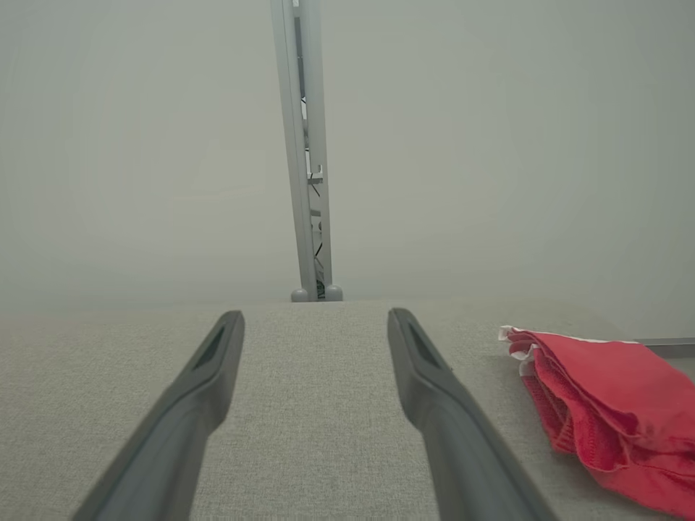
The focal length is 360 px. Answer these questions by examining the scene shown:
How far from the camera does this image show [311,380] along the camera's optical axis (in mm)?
332

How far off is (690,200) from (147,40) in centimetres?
105.1

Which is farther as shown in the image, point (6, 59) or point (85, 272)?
point (85, 272)

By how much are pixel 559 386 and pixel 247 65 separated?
0.648 m

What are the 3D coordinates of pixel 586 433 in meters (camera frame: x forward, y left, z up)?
(0.230, -0.152, -0.110)

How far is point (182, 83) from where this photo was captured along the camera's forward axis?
62.9cm

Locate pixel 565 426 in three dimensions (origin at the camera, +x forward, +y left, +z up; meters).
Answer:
(0.244, -0.146, -0.112)

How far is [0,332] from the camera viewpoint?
43.6cm

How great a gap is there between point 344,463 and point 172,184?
2.091 ft

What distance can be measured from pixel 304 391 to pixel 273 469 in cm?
8.1

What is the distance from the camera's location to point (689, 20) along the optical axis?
628 mm

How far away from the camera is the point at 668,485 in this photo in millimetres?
224

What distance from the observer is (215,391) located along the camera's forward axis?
75mm

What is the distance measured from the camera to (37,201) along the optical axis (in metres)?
0.683

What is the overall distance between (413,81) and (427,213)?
23.8 centimetres

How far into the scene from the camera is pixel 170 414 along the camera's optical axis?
64 mm

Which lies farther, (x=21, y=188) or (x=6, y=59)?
(x=21, y=188)

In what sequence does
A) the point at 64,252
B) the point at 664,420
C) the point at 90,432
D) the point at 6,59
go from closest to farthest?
the point at 664,420
the point at 90,432
the point at 6,59
the point at 64,252

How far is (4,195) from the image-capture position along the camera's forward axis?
0.672 meters

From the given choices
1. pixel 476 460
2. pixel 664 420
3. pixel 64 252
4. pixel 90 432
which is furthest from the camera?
pixel 64 252

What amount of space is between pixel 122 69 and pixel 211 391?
747 millimetres

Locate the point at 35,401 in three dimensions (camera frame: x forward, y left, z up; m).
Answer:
(0.301, 0.300, -0.135)
